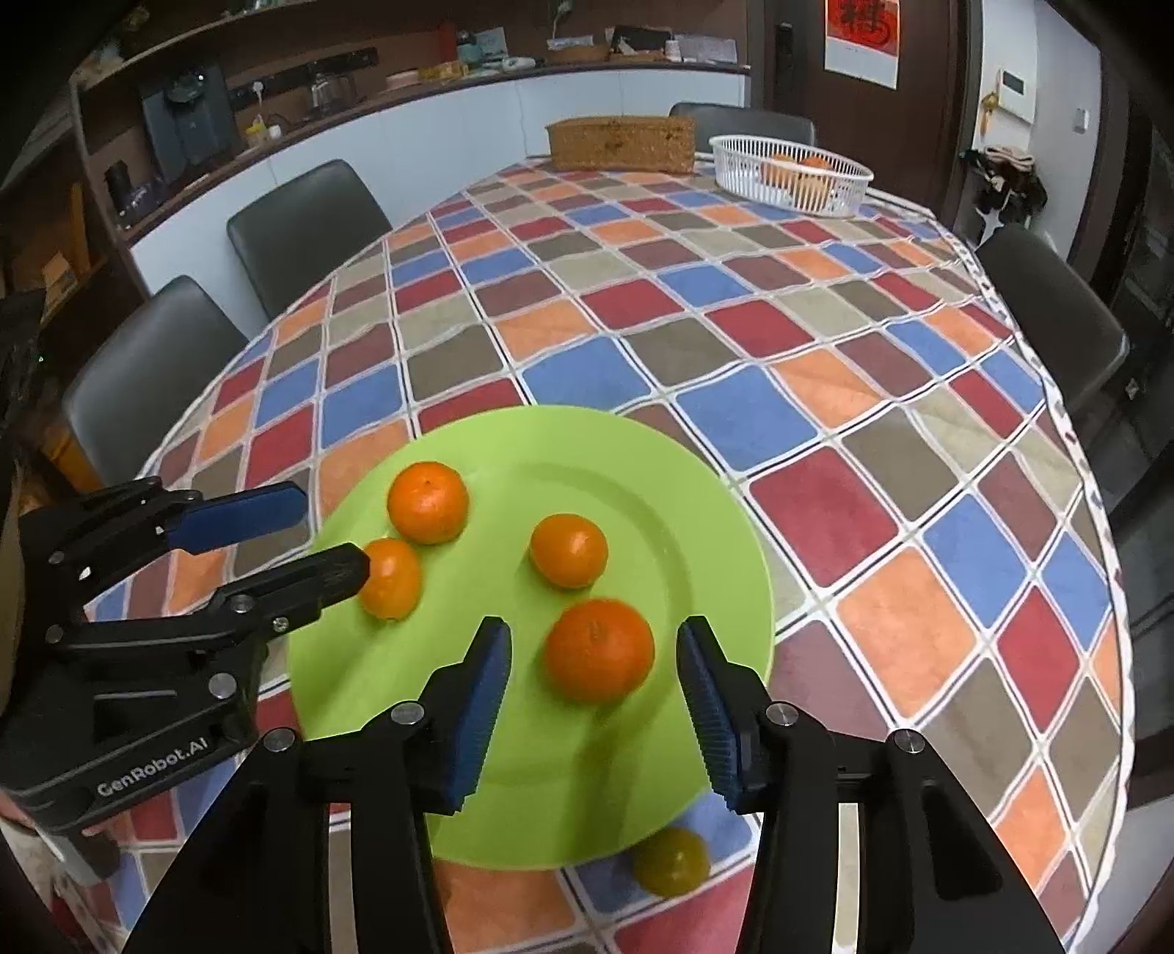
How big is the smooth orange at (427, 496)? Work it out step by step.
Real span ≈ 3.8 cm
Edge pixels: (427, 461), (427, 544)
Span in the image = 544 - 461 = 83 px
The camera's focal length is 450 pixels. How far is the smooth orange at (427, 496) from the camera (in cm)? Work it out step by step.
Distance = focal length * real span / span in the image = 450 * 3.8 / 83 = 20.6 cm
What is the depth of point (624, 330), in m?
0.315
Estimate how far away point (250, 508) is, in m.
0.128
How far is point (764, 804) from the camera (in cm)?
6.0
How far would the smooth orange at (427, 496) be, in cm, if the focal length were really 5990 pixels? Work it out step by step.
Distance = focal length * real span / span in the image = 5990 * 3.8 / 83 = 274.2 cm
